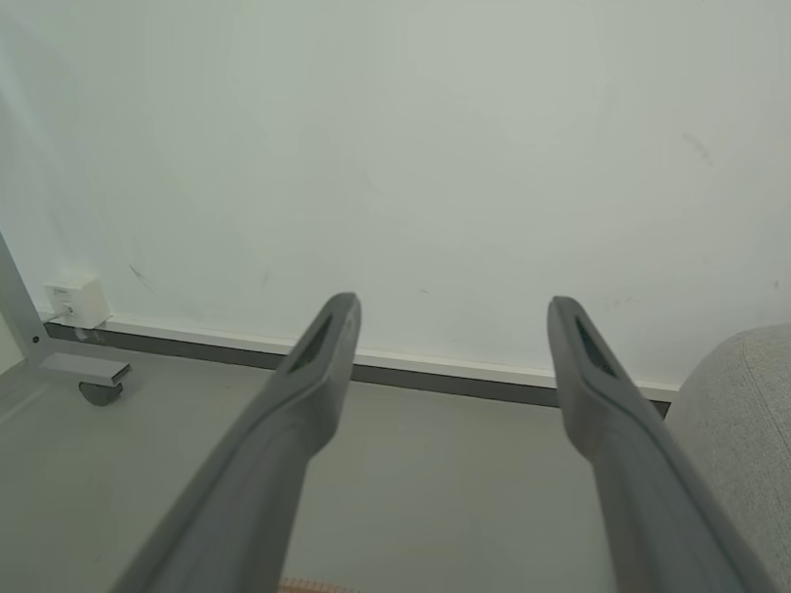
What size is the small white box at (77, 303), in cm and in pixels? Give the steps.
True span ≈ 9.2 cm
Edge pixels: (53, 309), (104, 298)
Apparent span = √((104 − 53)² + (309 − 298)²) = 52 px
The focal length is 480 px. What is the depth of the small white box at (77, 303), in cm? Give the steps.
Distance from the camera = focal length × true span ÷ apparent span = 480 × 9.2 ÷ 52 = 84.9 cm
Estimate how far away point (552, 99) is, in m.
0.575
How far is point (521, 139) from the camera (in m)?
0.605
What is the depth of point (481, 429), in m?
0.754
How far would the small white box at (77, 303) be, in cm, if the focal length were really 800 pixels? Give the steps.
Distance from the camera = focal length × true span ÷ apparent span = 800 × 9.2 ÷ 52 = 141.5 cm
